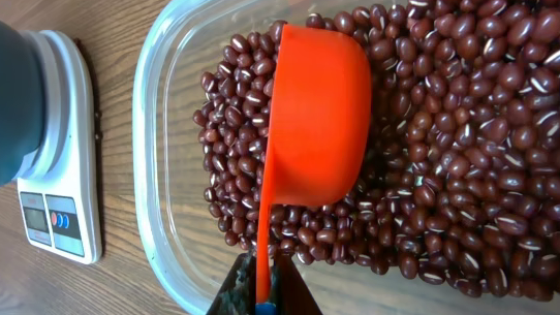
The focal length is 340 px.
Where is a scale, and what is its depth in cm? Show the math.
Position in the image: (56, 176)
Edges: (50, 31), (60, 255)
Size in the image = sqrt((60 - 50)**2 + (255 - 31)**2) = 224 px
Real size ~ 21.3 cm
Depth = focal length * real size / size in the image = 340 * 21.3 / 224 = 32.3 cm
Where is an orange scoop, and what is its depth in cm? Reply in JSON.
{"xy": [320, 97], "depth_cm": 9.8}
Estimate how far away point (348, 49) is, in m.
0.10
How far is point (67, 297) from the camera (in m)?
0.35
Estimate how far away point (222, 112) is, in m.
0.14
